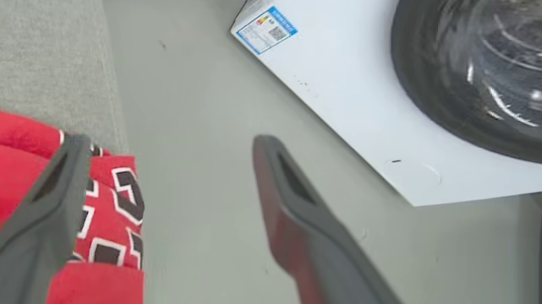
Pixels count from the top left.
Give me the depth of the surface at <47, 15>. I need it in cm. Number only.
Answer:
24.3
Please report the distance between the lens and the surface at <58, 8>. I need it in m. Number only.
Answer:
0.252
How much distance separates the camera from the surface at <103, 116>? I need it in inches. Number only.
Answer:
10.2
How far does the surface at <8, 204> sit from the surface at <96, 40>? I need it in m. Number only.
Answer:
0.134
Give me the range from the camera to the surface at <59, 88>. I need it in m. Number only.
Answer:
0.236
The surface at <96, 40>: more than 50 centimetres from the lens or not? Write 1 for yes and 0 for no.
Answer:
0
